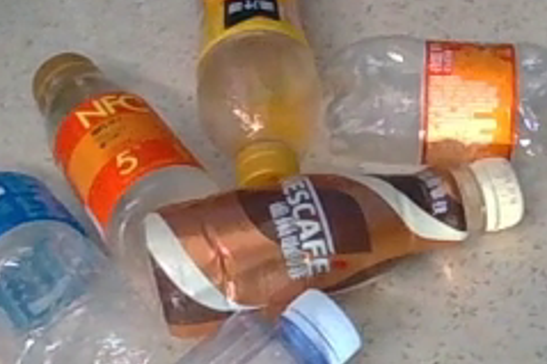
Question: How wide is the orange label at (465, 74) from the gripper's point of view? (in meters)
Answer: Looks like 0.039 m.

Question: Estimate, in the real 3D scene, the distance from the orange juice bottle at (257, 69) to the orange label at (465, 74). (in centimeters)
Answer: About 10.1 cm, straight-line.

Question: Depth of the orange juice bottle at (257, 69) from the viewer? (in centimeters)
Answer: Roughly 43.8 cm.

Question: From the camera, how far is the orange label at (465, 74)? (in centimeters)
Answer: Somewhere near 40.3 cm.

